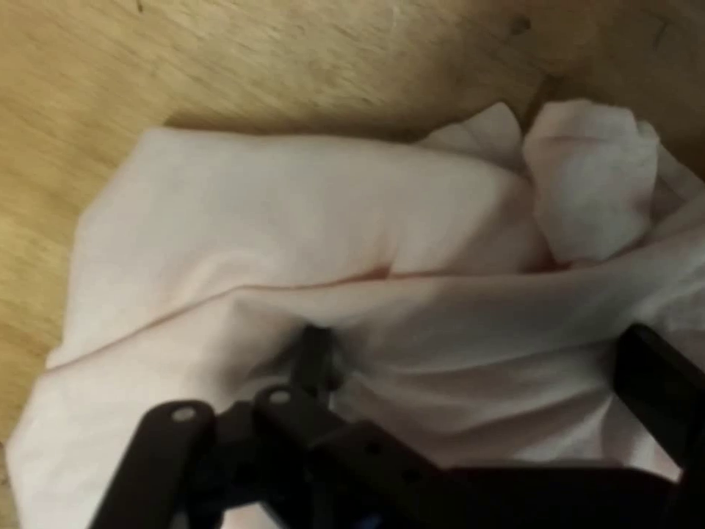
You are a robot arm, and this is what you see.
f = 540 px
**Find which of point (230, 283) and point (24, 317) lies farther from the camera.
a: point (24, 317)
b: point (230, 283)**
a

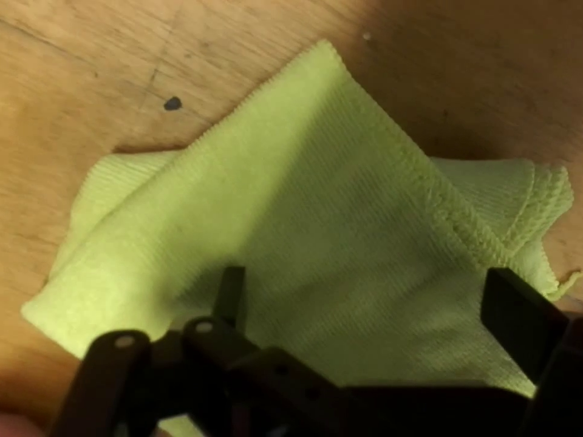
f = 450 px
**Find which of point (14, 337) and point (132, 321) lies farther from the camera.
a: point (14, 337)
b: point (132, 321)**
a

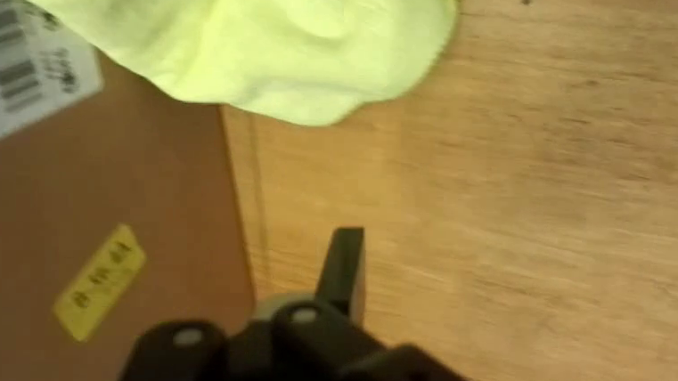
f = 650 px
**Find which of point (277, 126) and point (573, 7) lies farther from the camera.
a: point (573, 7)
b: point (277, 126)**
b

